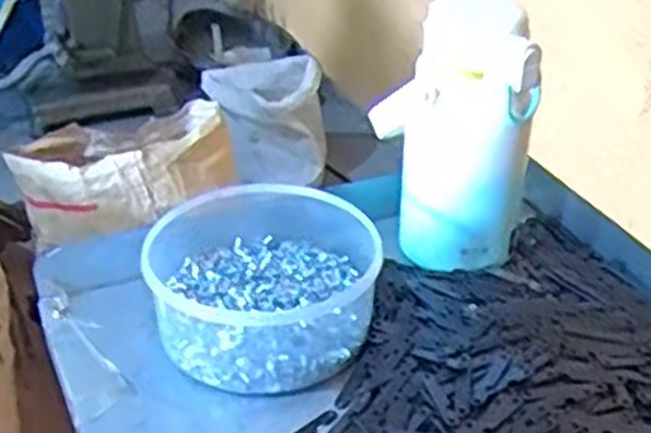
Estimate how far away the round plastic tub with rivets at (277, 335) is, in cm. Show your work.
Edges: (139, 263), (383, 263)
Actual size ≈ 16.5 cm
Size in the image = 383 - 139 = 244 px
Focal length ≈ 890 px
Distance = focal length · actual size / size in the image = 890 · 16.5 / 244 = 60.2 cm
